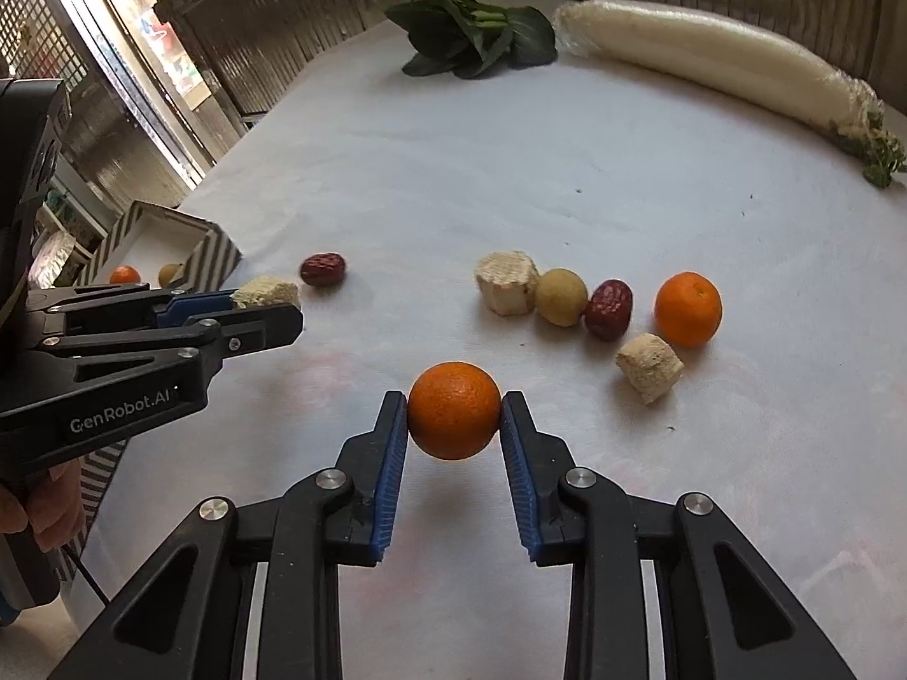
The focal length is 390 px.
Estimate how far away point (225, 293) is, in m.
0.162
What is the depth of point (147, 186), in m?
1.629
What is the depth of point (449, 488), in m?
0.148
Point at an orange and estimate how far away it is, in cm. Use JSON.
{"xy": [454, 411], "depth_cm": 11.4}
